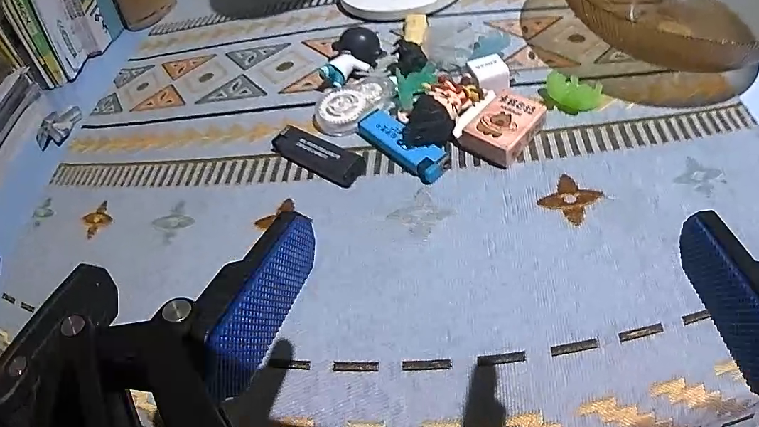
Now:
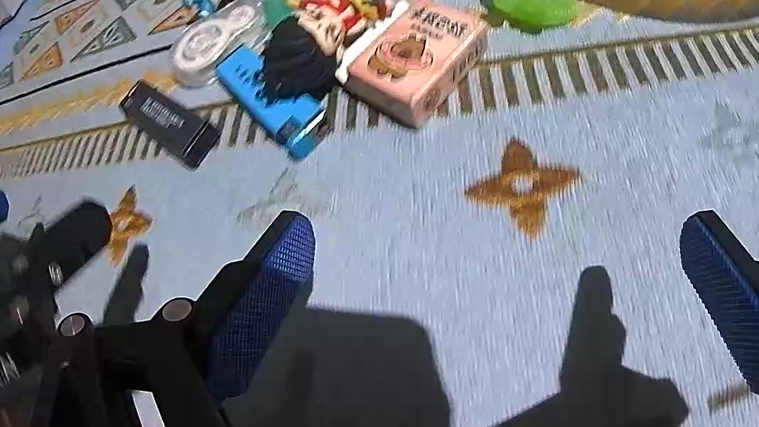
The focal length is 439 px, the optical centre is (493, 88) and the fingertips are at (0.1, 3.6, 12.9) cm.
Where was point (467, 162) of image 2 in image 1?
[537, 186]
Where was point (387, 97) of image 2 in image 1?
[491, 147]
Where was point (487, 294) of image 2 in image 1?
[551, 256]
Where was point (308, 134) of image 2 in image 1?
[437, 168]
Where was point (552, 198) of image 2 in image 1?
[587, 206]
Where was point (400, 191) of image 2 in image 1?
[497, 202]
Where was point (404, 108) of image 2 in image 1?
[501, 154]
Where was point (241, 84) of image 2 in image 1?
[383, 135]
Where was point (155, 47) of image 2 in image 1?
[289, 103]
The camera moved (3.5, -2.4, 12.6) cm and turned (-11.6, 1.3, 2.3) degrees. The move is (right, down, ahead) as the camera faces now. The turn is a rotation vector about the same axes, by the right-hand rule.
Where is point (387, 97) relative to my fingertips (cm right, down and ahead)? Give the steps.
Match in image 1: (491, 147)
Lens distortion: small
With the camera's turn undone = (491, 147) rotated by (11.6, -1.3, -2.3) degrees = (482, 58)
Shift in x = 482 − 387 = 95 px
Pixels from centre = 482 − 493 = -11 px
Depth = (focal length × move right − pixels from centre × move ahead) / shift = (439 × 3.5 − (-11) × 12.6) / 95 = (1536.5 − (-138.6)) / 95 = 1675.1 / 95 = 17.6 cm
Right of the camera = (x − centre x) × depth / focal length = (387 − 493) × 17.6 / 439 = -4.2 cm
Down from the camera = (y − centre y) × depth / focal length = (97 − 88) × 17.6 / 439 = 0.4 cm
Offset = (right, down, depth) − fingertips = (-4.2, 0.4, 17.6) − (0.1, 3.6, 12.9) = (-4.3, -3.2, 4.7) cm
Is that point where the fingertips would close? no
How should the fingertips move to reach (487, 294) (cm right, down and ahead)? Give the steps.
Match in image 1: (551, 256)
Lens distortion: large, but it mostly cancels out here
With the camera's turn undone = (551, 256) rotated by (11.6, -1.3, -2.3) degrees = (543, 158)
Shift in y = 158 − 294 = -136 px
Pixels from centre = 158 − 88 = 70 px
Depth = (focal length × move down − pixels from centre × move ahead) / shift = (439 × (-2.4) − 70 × 12.6) / (-136) = (-1053.6 − 882) / (-136) = -1935.6 / (-136) = 14.2 cm
Right of the camera ≈ -0.2 cm
Down from the camera ≈ 7.2 cm
Offset = (right, down, depth) − fingertips = (-0.2, 7.2, 14.2) − (0.1, 3.6, 12.9) = (-0.3, 3.6, 1.3) cm
Is that point where the fingertips would close? no
